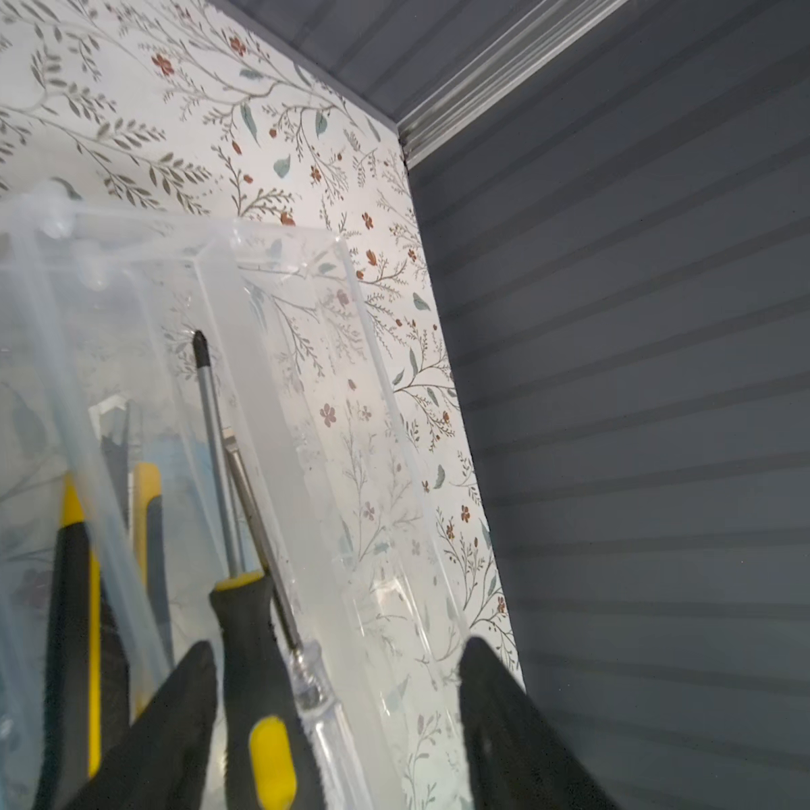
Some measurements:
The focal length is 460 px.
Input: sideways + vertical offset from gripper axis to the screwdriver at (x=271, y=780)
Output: left 1.6 cm and down 4.3 cm
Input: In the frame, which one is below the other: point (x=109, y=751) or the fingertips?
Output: point (x=109, y=751)
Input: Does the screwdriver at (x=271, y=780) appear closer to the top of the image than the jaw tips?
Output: no
